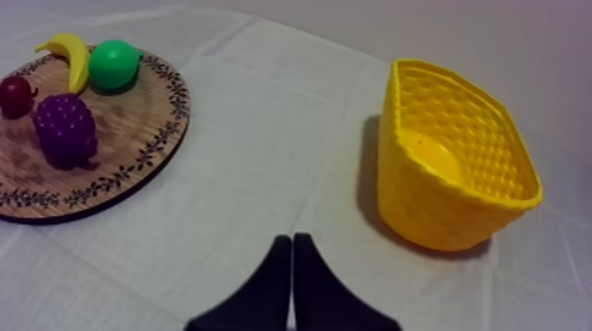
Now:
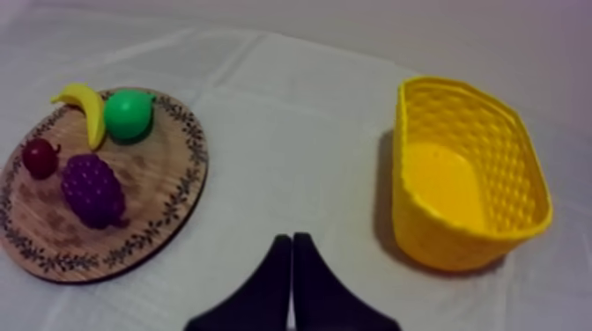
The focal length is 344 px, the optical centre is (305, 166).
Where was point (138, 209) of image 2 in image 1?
[110, 155]
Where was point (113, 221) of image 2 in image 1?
[81, 163]
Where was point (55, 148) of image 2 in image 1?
[33, 91]
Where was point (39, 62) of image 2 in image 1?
[29, 16]
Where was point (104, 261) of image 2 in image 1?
[65, 200]
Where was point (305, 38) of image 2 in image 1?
[296, 27]
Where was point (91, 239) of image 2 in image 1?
[54, 179]
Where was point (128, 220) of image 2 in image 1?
[97, 163]
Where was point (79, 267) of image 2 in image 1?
[37, 204]
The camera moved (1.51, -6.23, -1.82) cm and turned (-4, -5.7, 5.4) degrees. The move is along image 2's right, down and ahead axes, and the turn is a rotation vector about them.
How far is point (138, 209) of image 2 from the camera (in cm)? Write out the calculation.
Same point in image 1: (110, 155)
Lens distortion: too large to triangulate
Depth ≈ 33.4 cm
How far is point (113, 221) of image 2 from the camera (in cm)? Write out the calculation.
Same point in image 1: (81, 163)
Lens distortion: too large to triangulate
Depth ≈ 31.2 cm
